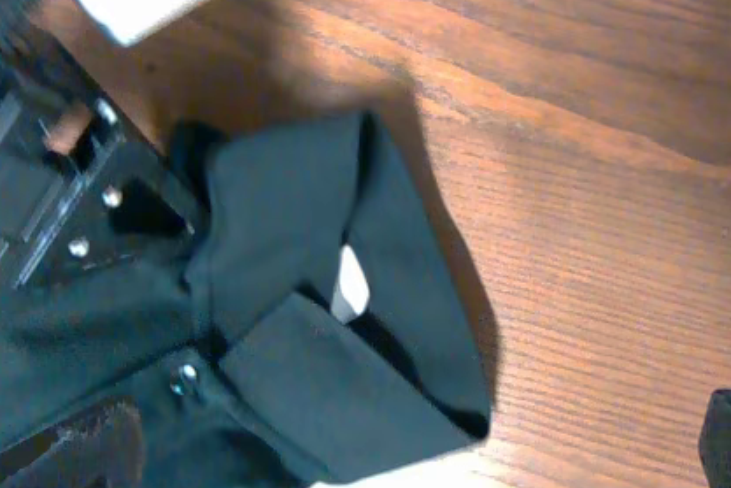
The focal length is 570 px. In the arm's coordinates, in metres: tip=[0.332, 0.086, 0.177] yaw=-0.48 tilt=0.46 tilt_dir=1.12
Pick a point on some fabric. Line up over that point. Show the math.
Fabric: pixel (291, 399)
Where the gripper would land: (424, 314)
Gap right in the image ≈ -0.062 m
Gap up in the image ≈ -0.040 m
Image right, in the arm's axes = (cos(yaw), sin(yaw)) = (cos(-0.48), sin(-0.48)) = (0.887, -0.462)
Image up, in the arm's axes = (-sin(yaw), cos(yaw)) = (0.462, 0.887)
Move = gap right · image right + gap up · image up = -0.062 · (0.887, -0.462) + (-0.040) · (0.462, 0.887) = (-0.073, -0.007) m
New position = tip + move = (0.332, 0.086) + (-0.073, -0.007) = (0.259, 0.079) m
Length of the move = √((-0.073)² + (-0.007)²) = 0.073 m
Already lined up (within 0.02 m)? 0.073 ≥ 0.02, so no
